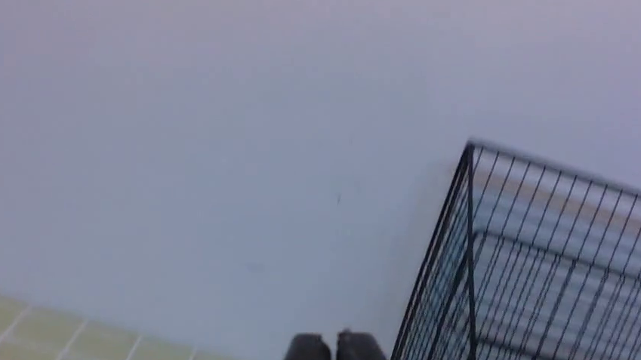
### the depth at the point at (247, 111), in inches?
I'd say 20.7 in.

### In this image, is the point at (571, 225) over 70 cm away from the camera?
no

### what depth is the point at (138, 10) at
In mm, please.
Somewhere near 509 mm.

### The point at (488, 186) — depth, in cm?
It's about 53.1 cm away.

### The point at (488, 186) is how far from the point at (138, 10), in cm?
I get 29.5 cm.

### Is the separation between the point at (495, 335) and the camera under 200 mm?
no

